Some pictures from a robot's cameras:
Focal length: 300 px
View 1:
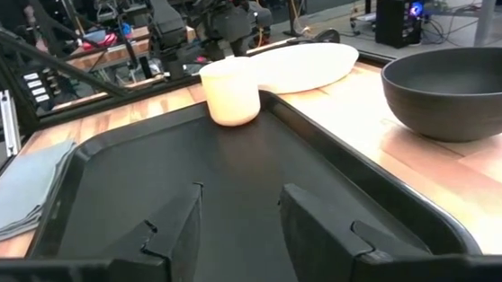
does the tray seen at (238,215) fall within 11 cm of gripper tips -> no
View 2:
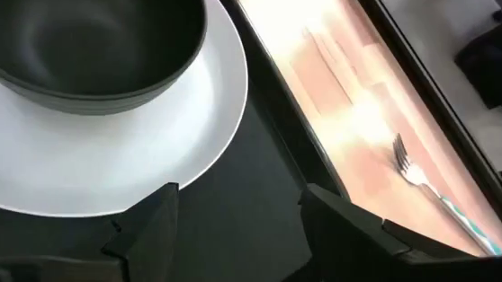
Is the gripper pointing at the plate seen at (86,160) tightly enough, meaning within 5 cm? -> no
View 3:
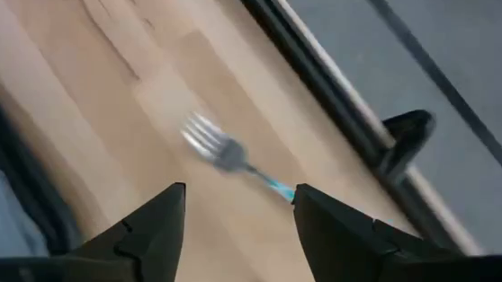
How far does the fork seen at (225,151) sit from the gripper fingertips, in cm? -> 16.1 cm
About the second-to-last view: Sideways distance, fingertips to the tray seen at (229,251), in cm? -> left 0.2 cm
